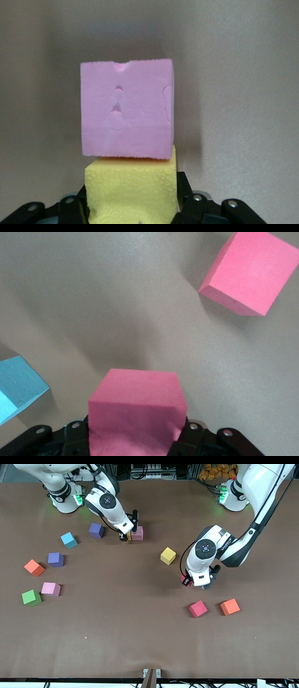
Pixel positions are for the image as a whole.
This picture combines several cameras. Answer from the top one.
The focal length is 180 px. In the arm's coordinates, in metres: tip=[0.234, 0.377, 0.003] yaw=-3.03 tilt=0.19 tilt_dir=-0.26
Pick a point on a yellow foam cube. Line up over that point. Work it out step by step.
Yellow foam cube: pixel (131, 189)
Where the gripper would land: (138, 178)
Error right in the picture ≈ 0.009 m (as if seen from straight overhead; perspective puts the point's pixel left of the landing spot)
Error up in the picture ≈ 0.015 m (as if seen from straight overhead; perspective puts the point's pixel below the landing spot)
Picture right, in the arm's axes = (cos(yaw), sin(yaw)) = (cos(-3.03), sin(-3.03)) = (-0.994, -0.111)
Picture up, in the arm's axes = (-sin(yaw), cos(yaw)) = (0.111, -0.994)
Move = error right × picture right + error up × picture up = 0.009 × (-0.994, -0.111) + 0.015 × (0.111, -0.994) = (-0.007, -0.016) m
Goal = tip + move = (0.234, 0.377) + (-0.007, -0.016) = (0.227, 0.361) m
Distance to move = √((-0.007)² + (-0.016)²) = 0.017 m
Already lined up (within 0.02 m)? 0.017 < 0.02, so yes
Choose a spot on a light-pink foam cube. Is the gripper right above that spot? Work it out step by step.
Light-pink foam cube: pixel (127, 109)
Where the gripper would land: (138, 178)
Error right in the picture ≈ 0.006 m (as if seen from straight overhead; perspective puts the point's pixel left of the landing spot)
Error up in the picture ≈ 0.064 m
Picture right, in the arm's axes = (cos(yaw), sin(yaw)) = (cos(-3.03), sin(-3.03)) = (-0.994, -0.111)
Picture up, in the arm's axes = (-sin(yaw), cos(yaw)) = (0.111, -0.994)
Move = error right × picture right + error up × picture up = 0.006 × (-0.994, -0.111) + 0.064 × (0.111, -0.994) = (0.001, -0.064) m
Goal = tip + move = (0.234, 0.377) + (0.001, -0.064) = (0.235, 0.313) m
Distance to move = √(0.001² + (-0.064)²) = 0.064 m
Lined up (within 0.02 m)? 0.064 ≥ 0.02, so no
